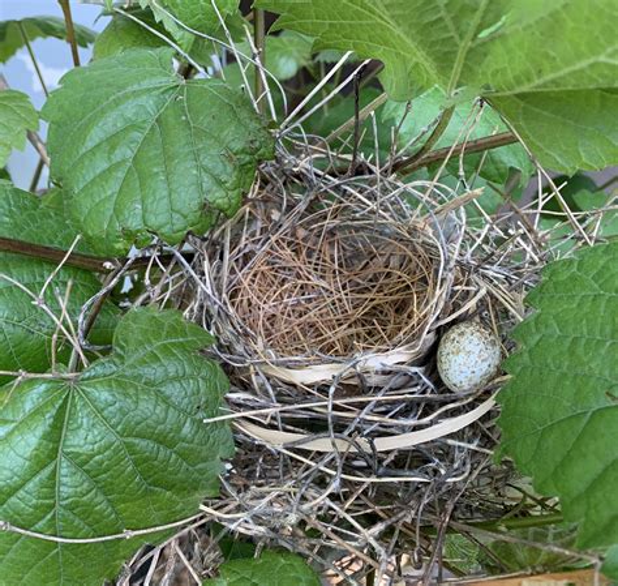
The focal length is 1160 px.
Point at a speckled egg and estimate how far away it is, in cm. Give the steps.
Position in the image: (468, 356)
Endpoints: (456, 392), (479, 324)
Span in the image = sqrt((479 - 456)^2 + (392 - 324)^2) = 72 px
Actual span: about 2.1 cm
Distance = focal length * actual span / span in the image = 1160 * 2.1 / 72 = 33.8 cm
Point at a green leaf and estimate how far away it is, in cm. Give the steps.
Position in the image: (150, 150)
Endpoints: (48, 140), (270, 155)
Span in the image = sqrt((270 - 48)^2 + (155 - 140)^2) = 223 px
Actual span: about 6.6 cm
Distance = focal length * actual span / span in the image = 1160 * 6.6 / 223 = 34.3 cm
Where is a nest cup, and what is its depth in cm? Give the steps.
Position in the image: (326, 286)
Endpoints: (209, 289), (451, 281)
Span in the image = sqrt((451 - 209)^2 + (289 - 281)^2) = 242 px
Actual span: about 8.3 cm
Distance = focal length * actual span / span in the image = 1160 * 8.3 / 242 = 39.8 cm
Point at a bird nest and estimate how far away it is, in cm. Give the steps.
Position in the image: (355, 360)
Endpoints: (355, 176), (359, 584)
Span in the image = sqrt((359 - 355)^2 + (584 - 176)^2) = 408 px
Actual span: about 12.9 cm
Distance = focal length * actual span / span in the image = 1160 * 12.9 / 408 = 36.7 cm
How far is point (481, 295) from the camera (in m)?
0.361
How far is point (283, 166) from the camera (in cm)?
38.5
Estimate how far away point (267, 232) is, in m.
0.398
